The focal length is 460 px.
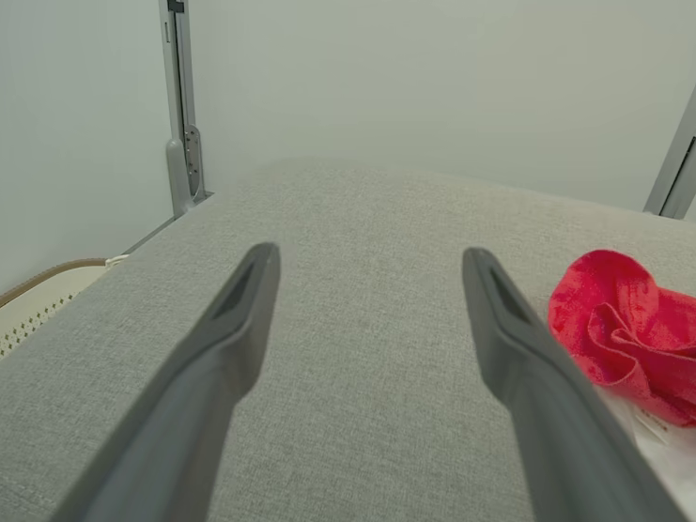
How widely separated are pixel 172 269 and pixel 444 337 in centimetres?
22.0

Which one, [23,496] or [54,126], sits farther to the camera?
[54,126]

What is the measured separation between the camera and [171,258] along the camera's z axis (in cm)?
38.9

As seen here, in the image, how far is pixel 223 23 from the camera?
0.915 metres

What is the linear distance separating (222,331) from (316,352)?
22.4 cm

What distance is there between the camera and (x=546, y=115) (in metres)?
0.843

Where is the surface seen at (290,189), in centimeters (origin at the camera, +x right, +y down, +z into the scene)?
(-6.4, -8.0, 50.7)

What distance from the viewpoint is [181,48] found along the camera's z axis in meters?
0.949

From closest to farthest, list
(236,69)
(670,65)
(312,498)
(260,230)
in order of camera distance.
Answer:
(312,498) → (260,230) → (670,65) → (236,69)

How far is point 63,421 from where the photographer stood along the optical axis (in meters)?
0.260

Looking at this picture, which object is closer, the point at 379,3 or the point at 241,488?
the point at 241,488

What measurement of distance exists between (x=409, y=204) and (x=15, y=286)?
1.857 ft

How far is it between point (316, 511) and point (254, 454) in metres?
0.043

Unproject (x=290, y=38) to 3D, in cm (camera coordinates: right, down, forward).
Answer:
(-11.5, -44.7, 89.7)

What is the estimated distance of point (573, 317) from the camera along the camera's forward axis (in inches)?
11.23

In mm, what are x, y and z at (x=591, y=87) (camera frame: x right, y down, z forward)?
(438, -312, 799)

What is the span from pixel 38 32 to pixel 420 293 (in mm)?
612

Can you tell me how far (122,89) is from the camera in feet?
2.515

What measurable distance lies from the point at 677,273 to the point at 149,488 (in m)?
0.465

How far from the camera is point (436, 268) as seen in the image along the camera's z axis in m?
0.381

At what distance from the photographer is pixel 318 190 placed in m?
0.506

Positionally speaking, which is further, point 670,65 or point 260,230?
point 670,65

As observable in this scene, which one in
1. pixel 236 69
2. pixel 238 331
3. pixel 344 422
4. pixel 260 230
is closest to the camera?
pixel 238 331
